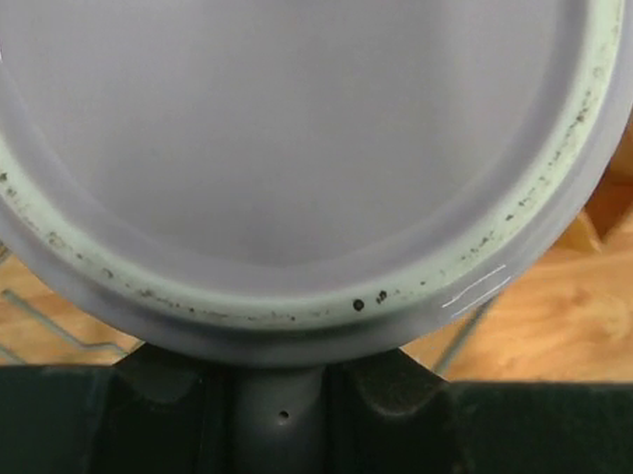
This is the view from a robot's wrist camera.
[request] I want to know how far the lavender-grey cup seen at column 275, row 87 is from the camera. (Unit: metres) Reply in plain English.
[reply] From where the picture was taken, the lavender-grey cup seen at column 275, row 87 is about 0.073 metres away.
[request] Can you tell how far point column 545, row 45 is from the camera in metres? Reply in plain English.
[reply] Measured from the camera, point column 545, row 45 is 0.071 metres away.
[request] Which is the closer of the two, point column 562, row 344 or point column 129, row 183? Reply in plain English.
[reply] The nearer to the camera, of point column 562, row 344 and point column 129, row 183, is point column 129, row 183.
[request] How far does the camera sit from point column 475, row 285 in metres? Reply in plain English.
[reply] Point column 475, row 285 lies at roughly 0.073 metres from the camera.
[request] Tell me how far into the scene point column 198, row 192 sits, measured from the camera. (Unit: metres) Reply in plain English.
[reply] From the look of it, point column 198, row 192 is 0.073 metres from the camera.
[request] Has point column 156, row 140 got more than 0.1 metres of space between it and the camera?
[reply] nope
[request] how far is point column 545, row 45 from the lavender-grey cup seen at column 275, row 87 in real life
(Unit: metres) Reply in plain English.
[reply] The lavender-grey cup seen at column 275, row 87 and point column 545, row 45 sit about 0.036 metres from each other.
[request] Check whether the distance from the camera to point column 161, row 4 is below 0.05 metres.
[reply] nope
